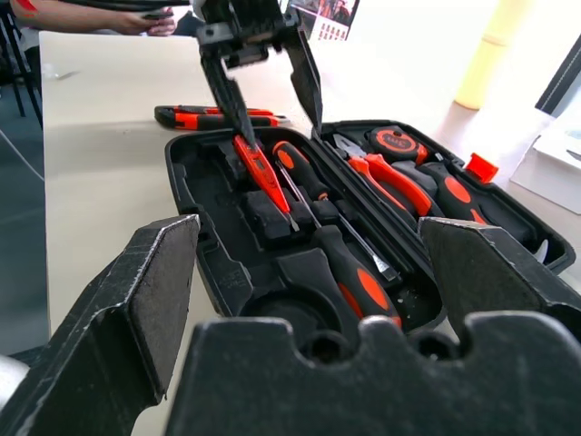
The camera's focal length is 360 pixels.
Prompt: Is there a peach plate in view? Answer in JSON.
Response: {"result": false}

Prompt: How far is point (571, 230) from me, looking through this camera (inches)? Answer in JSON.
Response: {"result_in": 14.8}

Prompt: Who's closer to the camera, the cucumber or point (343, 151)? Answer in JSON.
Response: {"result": null}

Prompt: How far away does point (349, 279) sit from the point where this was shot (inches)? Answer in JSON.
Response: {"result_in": 9.1}

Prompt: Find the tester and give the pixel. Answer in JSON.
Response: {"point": [258, 168]}

